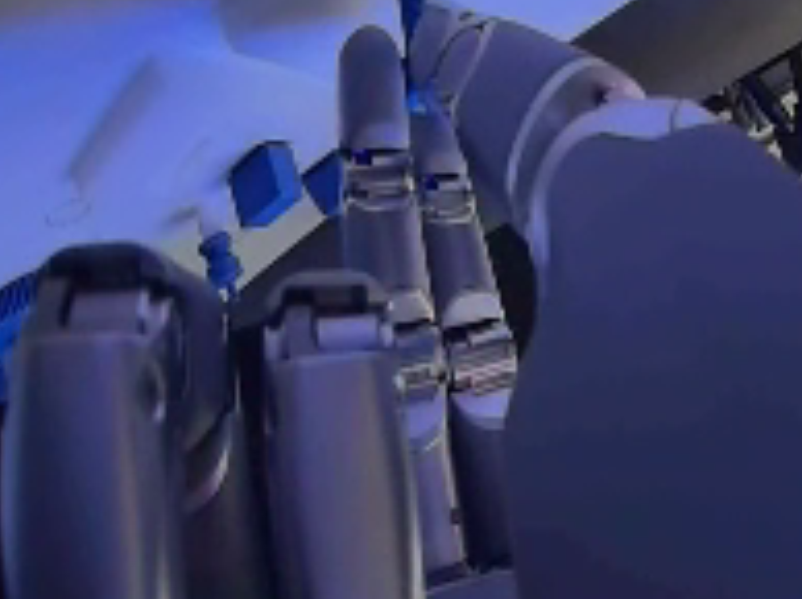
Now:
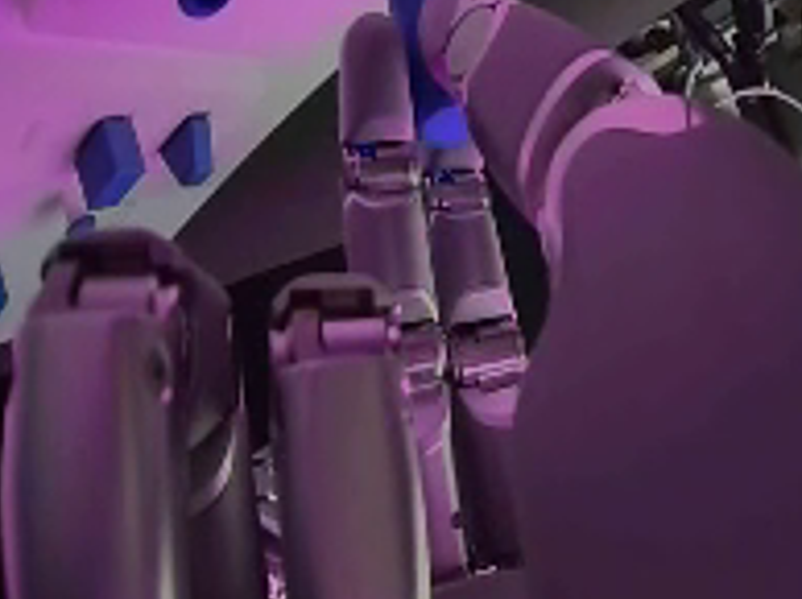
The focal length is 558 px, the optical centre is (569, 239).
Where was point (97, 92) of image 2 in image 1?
[270, 117]
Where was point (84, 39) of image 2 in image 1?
[273, 66]
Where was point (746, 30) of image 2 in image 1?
out of view
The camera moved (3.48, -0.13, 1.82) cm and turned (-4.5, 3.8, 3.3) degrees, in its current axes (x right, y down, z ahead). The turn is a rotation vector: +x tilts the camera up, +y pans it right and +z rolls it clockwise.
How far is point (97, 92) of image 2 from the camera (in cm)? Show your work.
Match in image 1: (270, 117)
Lens distortion: too large to triangulate
Depth by eye ≈ 12.8 cm
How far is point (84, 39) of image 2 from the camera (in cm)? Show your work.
Match in image 1: (273, 66)
Lens distortion: too large to triangulate
Depth by eye ≈ 10.9 cm
